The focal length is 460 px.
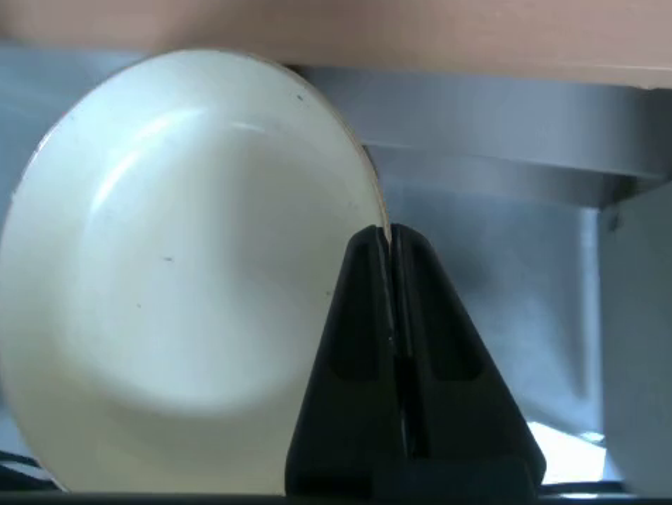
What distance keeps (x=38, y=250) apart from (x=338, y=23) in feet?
0.533

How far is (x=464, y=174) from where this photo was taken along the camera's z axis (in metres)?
0.843

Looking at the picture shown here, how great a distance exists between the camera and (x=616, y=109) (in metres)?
0.521

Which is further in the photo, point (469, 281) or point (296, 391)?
point (469, 281)

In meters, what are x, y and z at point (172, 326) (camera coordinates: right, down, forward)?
(-0.071, 0.032, 0.204)

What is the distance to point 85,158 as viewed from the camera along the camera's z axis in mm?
196

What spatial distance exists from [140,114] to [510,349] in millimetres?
933

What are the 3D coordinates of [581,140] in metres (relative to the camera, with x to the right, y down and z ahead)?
(0.292, -0.133, 0.534)

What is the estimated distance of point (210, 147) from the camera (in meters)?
0.194

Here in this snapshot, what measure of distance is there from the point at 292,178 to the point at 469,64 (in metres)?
0.090

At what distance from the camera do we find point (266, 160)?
0.186 meters

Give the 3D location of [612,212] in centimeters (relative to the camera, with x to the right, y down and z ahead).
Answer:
(43.9, -6.4, 71.0)

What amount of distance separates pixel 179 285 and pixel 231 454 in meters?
0.074

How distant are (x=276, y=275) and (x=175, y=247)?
0.049 m

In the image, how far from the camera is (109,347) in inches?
8.05

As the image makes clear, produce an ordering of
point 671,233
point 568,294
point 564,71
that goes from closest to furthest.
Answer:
1. point 564,71
2. point 671,233
3. point 568,294

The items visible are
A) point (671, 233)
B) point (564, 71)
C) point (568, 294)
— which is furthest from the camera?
point (568, 294)

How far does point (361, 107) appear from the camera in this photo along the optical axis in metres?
0.605

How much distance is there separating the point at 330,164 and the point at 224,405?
11.0cm

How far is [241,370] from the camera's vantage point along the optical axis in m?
0.195

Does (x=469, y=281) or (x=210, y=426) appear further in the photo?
(x=469, y=281)

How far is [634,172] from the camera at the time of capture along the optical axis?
0.520 m

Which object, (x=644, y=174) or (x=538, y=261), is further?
(x=538, y=261)
